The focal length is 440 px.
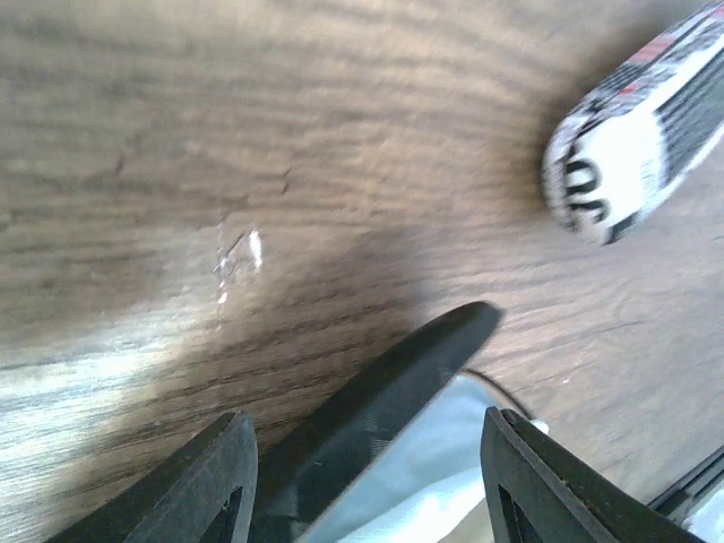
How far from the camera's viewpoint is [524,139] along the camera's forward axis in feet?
0.63

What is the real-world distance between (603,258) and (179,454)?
25.2cm

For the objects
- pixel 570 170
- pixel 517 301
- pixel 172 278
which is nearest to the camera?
pixel 172 278

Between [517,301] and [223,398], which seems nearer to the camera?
[223,398]

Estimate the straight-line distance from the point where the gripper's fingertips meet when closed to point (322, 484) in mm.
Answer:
22

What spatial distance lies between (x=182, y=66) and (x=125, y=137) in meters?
0.02

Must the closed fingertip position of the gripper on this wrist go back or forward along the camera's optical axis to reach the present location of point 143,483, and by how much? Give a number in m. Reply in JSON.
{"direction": "back", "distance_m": 0.033}

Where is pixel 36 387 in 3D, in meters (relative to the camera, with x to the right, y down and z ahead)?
(-0.083, 0.028, 0.110)

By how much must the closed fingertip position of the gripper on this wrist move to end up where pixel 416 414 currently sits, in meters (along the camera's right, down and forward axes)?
(0.013, 0.003, 0.023)

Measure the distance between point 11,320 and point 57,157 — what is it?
40 millimetres

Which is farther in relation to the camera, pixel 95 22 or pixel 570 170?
pixel 570 170

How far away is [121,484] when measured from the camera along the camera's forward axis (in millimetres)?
128

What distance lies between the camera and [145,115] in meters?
0.11

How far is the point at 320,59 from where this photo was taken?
0.434ft

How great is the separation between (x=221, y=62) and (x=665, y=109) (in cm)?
17.2

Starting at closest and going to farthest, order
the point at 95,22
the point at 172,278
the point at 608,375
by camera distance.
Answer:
the point at 95,22, the point at 172,278, the point at 608,375

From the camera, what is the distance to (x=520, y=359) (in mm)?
230

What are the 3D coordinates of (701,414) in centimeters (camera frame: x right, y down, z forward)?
(33.3, 13.8, 43.6)

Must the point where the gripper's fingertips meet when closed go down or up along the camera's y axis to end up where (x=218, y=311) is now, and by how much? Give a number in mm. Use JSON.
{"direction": "up", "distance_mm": 24}

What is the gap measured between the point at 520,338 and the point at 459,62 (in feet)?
0.44

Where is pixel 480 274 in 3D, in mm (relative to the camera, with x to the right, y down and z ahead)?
(50, 0, 196)

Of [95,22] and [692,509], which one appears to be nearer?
[95,22]

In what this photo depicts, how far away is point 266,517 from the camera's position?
10.1 cm

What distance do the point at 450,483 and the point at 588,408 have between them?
17.5cm

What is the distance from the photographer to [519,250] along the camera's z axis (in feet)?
0.68

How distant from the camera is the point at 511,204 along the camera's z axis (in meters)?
0.20

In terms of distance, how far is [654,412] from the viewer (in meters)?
0.36
